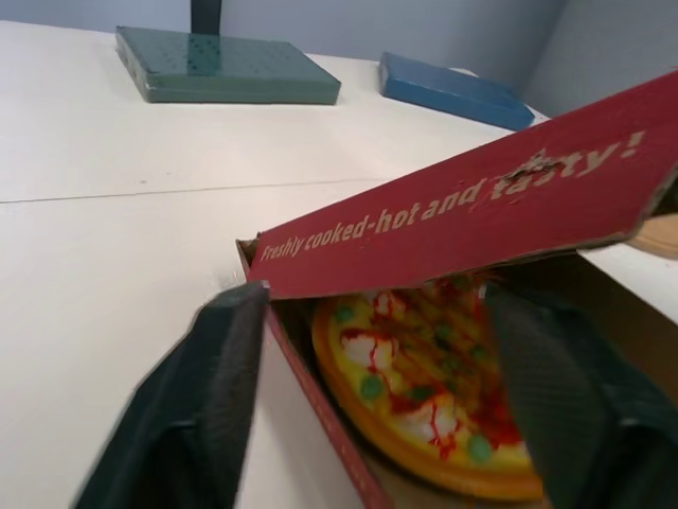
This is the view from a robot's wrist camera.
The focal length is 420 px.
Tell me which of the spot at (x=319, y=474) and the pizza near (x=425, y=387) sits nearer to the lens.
The spot at (x=319, y=474)

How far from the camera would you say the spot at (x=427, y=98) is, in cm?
61.2 cm

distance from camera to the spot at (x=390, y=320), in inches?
9.6 in

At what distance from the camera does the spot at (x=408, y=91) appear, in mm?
608 mm

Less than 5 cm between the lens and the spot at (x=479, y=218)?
No

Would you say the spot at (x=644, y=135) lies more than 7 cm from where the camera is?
Yes

